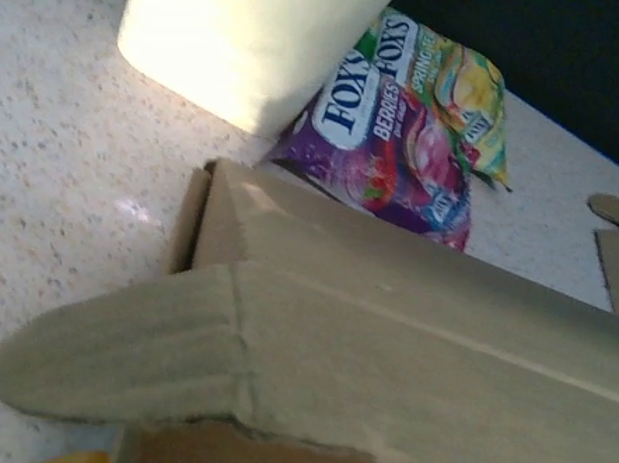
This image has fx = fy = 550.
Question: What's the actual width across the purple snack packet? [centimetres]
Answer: 13.0

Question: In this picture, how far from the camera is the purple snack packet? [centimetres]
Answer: 33.0

